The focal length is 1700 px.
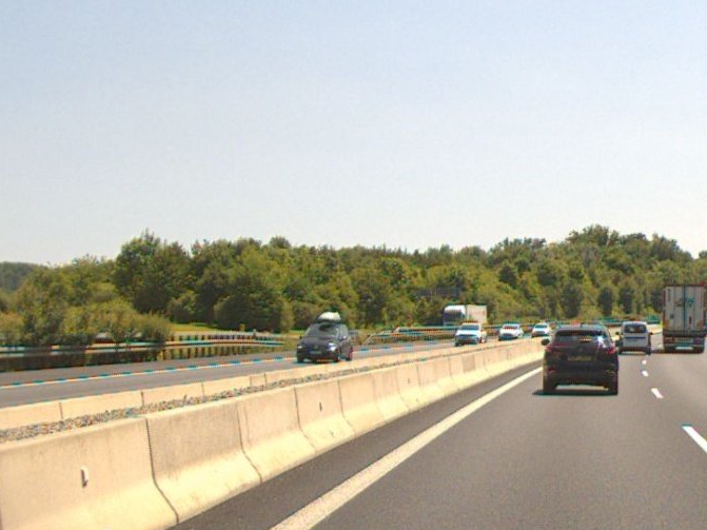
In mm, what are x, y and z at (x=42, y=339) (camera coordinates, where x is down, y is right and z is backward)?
(2400, -10281, -59099)

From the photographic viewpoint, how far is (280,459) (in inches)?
708

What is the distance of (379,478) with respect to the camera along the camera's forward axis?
57.1 feet

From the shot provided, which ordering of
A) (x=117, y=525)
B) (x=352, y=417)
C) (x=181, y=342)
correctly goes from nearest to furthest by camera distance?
(x=117, y=525)
(x=352, y=417)
(x=181, y=342)

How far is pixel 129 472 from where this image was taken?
12.7m

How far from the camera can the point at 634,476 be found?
17626mm

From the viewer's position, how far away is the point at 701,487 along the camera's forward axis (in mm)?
16182

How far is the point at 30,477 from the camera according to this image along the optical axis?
34.5 feet

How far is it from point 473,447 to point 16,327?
39125 millimetres

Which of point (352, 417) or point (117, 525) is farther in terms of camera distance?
point (352, 417)

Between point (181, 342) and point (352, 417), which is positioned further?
point (181, 342)

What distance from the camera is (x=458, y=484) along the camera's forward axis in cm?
1666

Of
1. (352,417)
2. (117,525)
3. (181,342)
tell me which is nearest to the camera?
(117,525)

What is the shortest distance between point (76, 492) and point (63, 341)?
51214mm

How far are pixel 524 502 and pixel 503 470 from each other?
10.6 feet

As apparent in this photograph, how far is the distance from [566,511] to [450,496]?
58.4 inches

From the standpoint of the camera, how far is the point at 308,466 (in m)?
18.8

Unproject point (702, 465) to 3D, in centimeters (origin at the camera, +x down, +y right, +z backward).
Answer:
(218, 396, -1907)

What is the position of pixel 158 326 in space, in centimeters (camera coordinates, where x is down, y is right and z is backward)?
(243, -801, -7287)

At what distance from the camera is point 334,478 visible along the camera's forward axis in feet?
56.5

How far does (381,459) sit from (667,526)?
7.05 metres

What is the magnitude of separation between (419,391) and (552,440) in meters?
10.6
